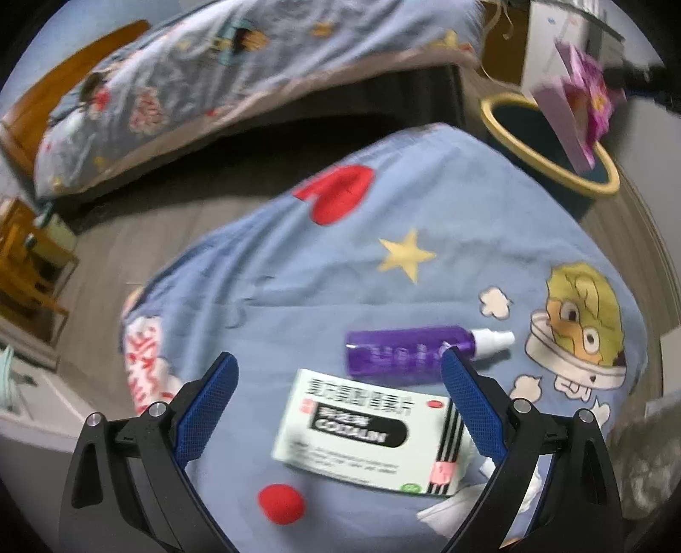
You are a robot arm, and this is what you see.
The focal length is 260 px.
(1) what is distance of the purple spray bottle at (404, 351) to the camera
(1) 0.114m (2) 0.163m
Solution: 2
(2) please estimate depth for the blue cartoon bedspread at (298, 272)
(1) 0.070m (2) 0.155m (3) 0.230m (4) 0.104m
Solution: 3
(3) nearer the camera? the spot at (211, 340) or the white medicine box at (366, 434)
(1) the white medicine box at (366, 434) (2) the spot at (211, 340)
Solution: 1
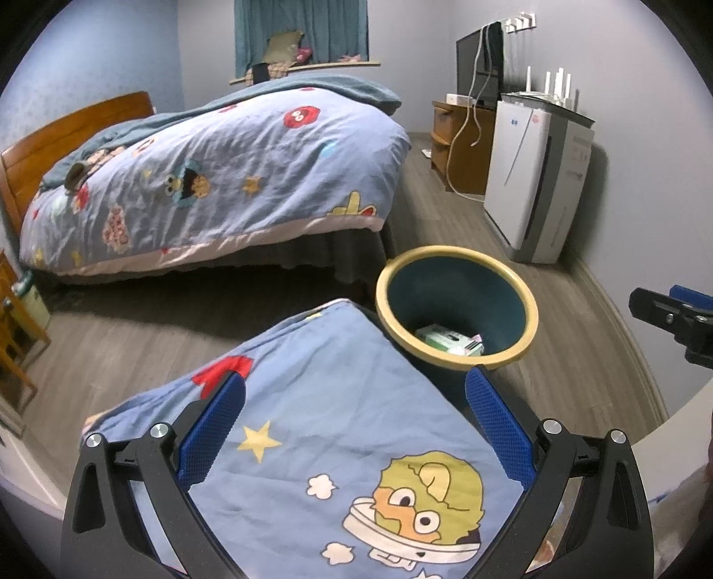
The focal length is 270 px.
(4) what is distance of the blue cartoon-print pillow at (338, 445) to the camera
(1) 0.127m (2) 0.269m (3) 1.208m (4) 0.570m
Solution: 2
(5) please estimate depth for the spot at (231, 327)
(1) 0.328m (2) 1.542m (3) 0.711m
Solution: 3
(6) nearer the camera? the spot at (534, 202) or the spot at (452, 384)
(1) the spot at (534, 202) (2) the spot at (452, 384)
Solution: 2
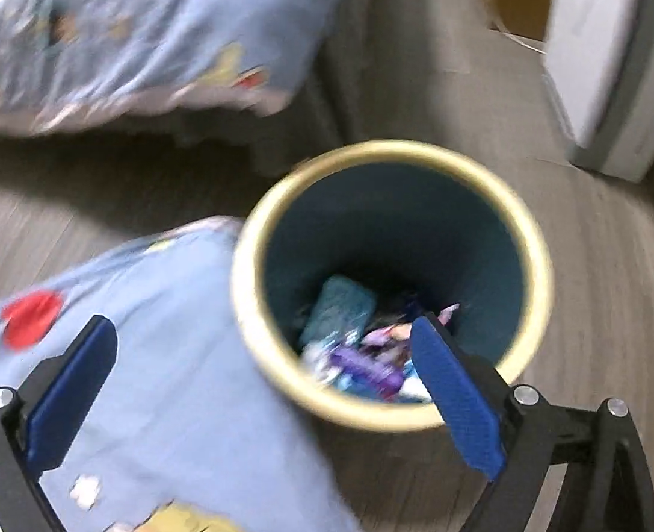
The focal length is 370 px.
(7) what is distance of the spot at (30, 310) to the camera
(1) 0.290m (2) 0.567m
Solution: 1
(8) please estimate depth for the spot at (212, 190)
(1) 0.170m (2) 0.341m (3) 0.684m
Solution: 3
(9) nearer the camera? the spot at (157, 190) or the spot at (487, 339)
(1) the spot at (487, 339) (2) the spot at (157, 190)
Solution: 1
